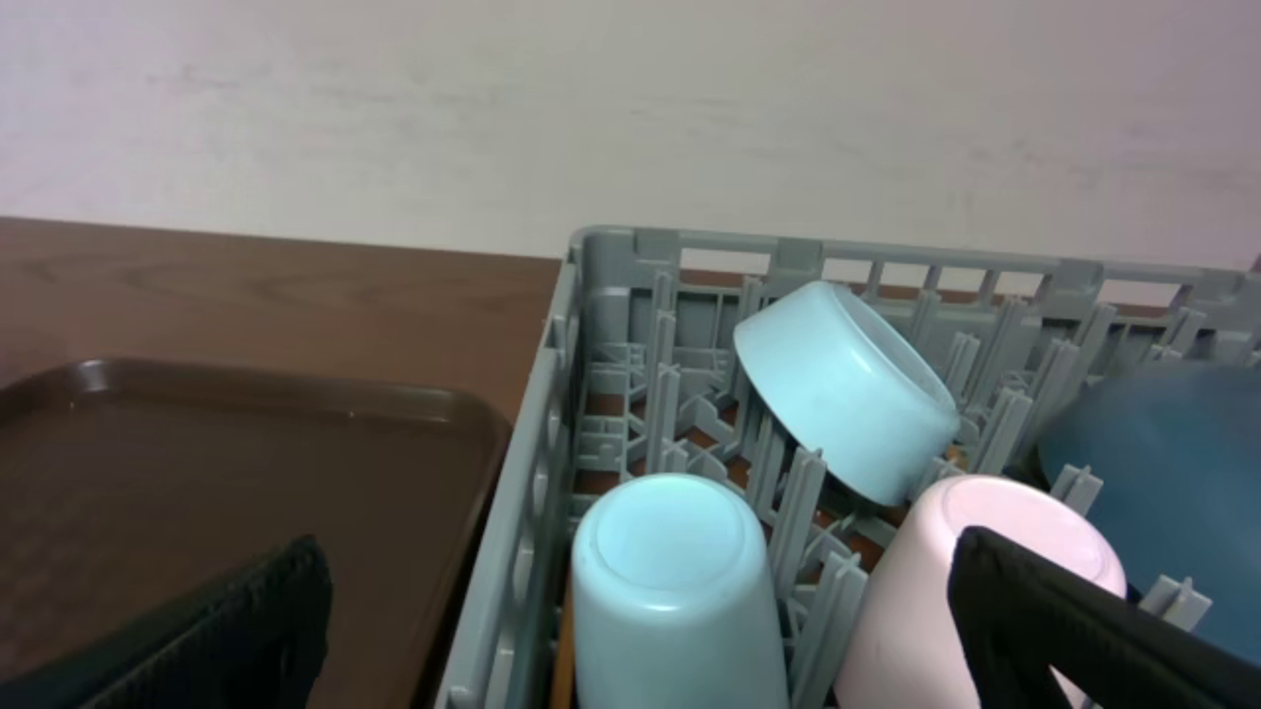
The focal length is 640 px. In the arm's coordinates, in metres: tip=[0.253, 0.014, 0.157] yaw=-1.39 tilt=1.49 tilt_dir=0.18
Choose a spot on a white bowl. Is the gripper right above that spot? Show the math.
White bowl: pixel (852, 390)
Going straight down, the gripper lands: below the picture
Gap right in the picture ≈ 0.099 m
Gap up in the picture ≈ 0.164 m
Picture right, in the arm's axes = (cos(yaw), sin(yaw)) = (cos(-1.39), sin(-1.39)) = (0.180, -0.984)
Picture up, in the arm's axes = (-sin(yaw), cos(yaw)) = (0.984, 0.180)
Move = gap right × picture right + gap up × picture up = 0.099 × (0.180, -0.984) + 0.164 × (0.984, 0.180) = (0.179, -0.068) m
Target = tip + move = (0.253, 0.014) + (0.179, -0.068) = (0.432, -0.054) m
Length of the move = √(0.179² + (-0.068)²) = 0.191 m
Lined up (within 0.02 m)? 0.191 ≥ 0.02, so no
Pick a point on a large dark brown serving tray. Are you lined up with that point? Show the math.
Large dark brown serving tray: pixel (178, 463)
Going straight down, the gripper lands: below the picture
Gap right in the picture ≈ -0.238 m
Gap up in the picture ≈ 0.202 m
Picture right, in the arm's axes = (cos(yaw), sin(yaw)) = (cos(-1.39), sin(-1.39)) = (0.180, -0.984)
Picture up, in the arm's axes = (-sin(yaw), cos(yaw)) = (0.984, 0.180)
Move = gap right × picture right + gap up × picture up = -0.238 × (0.180, -0.984) + 0.202 × (0.984, 0.180) = (0.156, 0.271) m
Target = tip + move = (0.253, 0.014) + (0.156, 0.271) = (0.409, 0.285) m
Length of the move = √(0.156² + 0.271²) = 0.313 m
Lined up (within 0.02 m)? 0.313 ≥ 0.02, so no
